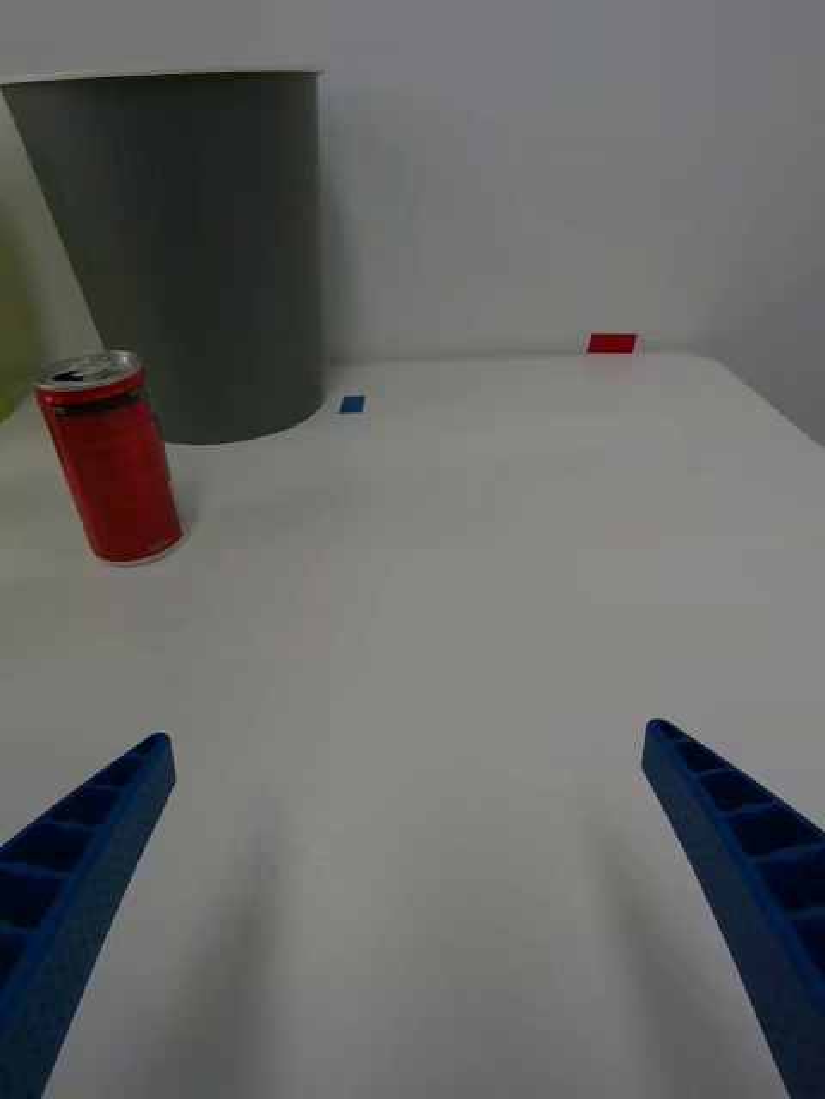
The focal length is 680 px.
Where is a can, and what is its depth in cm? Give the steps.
Pixel: (112, 455)
Endpoints: (81, 355), (140, 562)
Size in the image = sqrt((140 - 81)^2 + (562 - 355)^2) = 215 px
True size ≈ 11.3 cm
Depth = focal length * true size / size in the image = 680 * 11.3 / 215 = 35.7 cm
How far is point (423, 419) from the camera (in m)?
0.525
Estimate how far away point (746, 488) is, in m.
0.418
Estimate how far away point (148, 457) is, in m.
0.348
